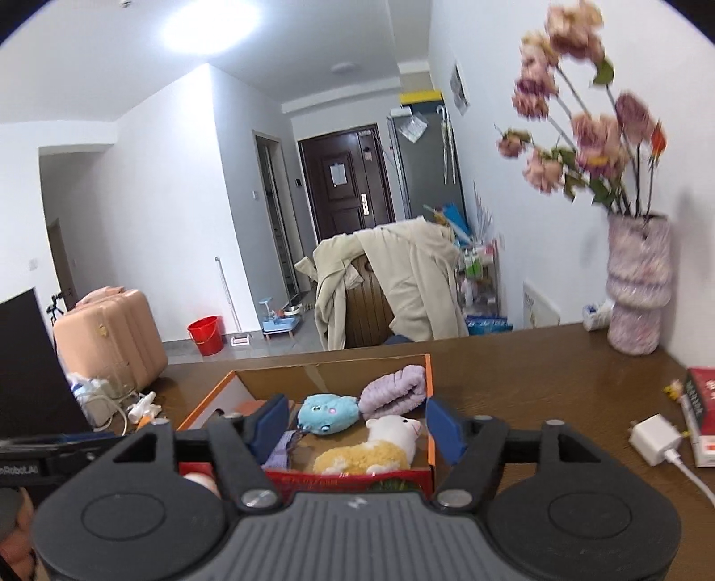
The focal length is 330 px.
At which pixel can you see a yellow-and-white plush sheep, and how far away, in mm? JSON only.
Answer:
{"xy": [380, 449], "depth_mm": 325}

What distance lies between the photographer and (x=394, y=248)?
1.127 metres

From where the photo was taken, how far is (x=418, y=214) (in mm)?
2908

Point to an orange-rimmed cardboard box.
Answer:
(430,389)

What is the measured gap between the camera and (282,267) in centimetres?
373.6

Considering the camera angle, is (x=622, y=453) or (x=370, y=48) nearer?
(x=622, y=453)

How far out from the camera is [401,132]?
2.606 m

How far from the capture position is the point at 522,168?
1.116 metres

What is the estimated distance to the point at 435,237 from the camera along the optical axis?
42.24 inches

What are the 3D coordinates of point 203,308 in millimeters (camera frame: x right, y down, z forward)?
(-1532, -138, 3017)

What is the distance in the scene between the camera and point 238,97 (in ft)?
8.969

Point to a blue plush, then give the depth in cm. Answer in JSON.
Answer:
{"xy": [329, 414], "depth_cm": 43.3}

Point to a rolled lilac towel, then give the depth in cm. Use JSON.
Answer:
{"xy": [393, 391], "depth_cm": 43.6}

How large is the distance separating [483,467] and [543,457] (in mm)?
16

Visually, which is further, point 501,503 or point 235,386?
point 235,386

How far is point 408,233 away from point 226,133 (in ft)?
8.090

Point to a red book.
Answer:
(702, 411)

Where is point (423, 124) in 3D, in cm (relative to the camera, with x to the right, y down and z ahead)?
(57.4, -176.3, 253.6)

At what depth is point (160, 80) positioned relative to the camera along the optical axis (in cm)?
207.0

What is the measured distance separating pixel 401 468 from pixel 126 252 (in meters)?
3.767

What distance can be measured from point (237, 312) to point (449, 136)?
2512 mm

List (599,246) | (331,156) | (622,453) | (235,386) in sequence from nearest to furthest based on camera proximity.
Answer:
(622,453) < (235,386) < (599,246) < (331,156)
